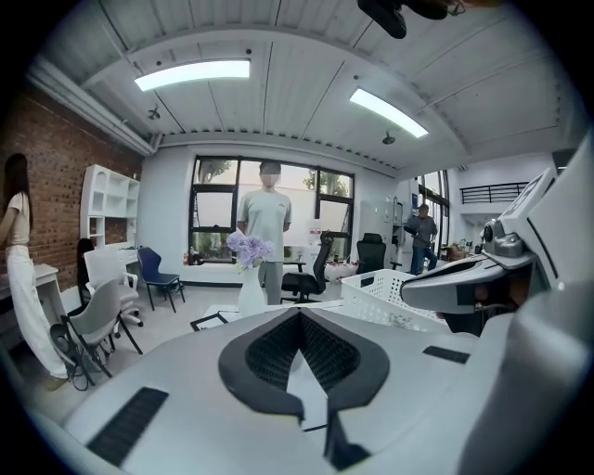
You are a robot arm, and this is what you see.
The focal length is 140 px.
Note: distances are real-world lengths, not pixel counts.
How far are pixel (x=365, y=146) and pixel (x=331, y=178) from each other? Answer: The straight-line distance between pixel (x=365, y=146) and pixel (x=331, y=178) is 3.3 ft.
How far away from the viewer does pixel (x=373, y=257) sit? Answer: Pixel (x=373, y=257) sits 7.0 ft from the camera.
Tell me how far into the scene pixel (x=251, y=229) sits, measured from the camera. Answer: From where the picture was taken, pixel (x=251, y=229) is about 4.0 ft away.
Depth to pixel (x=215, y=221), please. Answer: Pixel (x=215, y=221) is at a depth of 8.4 ft.
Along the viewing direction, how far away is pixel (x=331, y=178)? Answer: The distance from the camera to pixel (x=331, y=178) is 9.8 ft.
